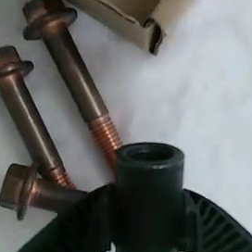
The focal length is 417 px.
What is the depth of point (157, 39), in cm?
13.5
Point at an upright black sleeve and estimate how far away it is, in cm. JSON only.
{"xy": [149, 210], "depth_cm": 11.3}
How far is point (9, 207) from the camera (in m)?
0.14
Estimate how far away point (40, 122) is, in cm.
15.0
